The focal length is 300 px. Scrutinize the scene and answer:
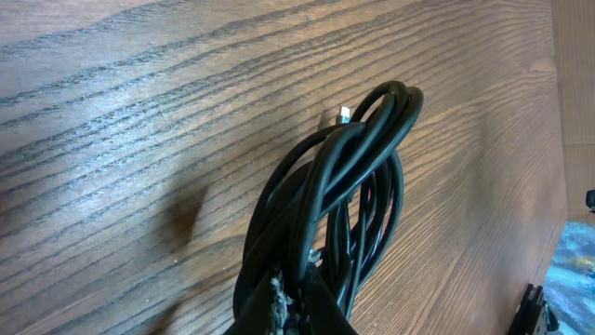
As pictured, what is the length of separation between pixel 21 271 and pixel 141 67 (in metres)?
0.089

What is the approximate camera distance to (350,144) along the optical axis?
0.327 feet

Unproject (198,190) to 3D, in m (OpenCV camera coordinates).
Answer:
(-0.049, 0.011, 0.148)

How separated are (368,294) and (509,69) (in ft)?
1.494

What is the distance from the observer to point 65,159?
0.374 ft

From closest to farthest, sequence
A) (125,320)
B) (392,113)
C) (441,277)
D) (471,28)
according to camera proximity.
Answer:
1. (392,113)
2. (125,320)
3. (441,277)
4. (471,28)

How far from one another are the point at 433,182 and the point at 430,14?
0.564 ft

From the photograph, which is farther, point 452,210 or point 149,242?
point 452,210

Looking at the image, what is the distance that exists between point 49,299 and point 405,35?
303 mm

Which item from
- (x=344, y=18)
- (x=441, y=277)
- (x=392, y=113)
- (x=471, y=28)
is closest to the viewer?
(x=392, y=113)

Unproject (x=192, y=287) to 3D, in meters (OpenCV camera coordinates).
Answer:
(-0.051, 0.057, 0.145)

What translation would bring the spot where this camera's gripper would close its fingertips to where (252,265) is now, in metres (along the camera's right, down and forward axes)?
(-0.014, -0.002, 0.004)

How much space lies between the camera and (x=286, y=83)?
0.184m

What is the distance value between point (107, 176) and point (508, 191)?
53.4 centimetres

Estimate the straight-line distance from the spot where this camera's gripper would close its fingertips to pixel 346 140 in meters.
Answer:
0.046

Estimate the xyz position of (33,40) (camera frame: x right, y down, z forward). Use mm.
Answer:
(-96, -46, 109)

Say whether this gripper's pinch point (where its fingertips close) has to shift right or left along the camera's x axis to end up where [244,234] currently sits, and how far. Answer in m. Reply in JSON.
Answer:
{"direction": "left", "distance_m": 0.028}

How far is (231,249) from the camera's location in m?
0.159

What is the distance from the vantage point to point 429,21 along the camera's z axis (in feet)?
1.000

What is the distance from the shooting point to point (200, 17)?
5.87 inches

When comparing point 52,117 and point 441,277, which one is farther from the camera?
point 441,277

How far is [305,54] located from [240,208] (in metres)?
0.106

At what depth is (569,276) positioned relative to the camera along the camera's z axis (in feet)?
2.843

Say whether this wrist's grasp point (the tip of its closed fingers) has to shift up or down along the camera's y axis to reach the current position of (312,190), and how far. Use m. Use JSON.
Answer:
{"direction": "up", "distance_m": 0.027}

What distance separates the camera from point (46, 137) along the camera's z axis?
11.0cm

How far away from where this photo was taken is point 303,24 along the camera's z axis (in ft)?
0.634

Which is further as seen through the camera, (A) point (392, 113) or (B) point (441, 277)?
(B) point (441, 277)
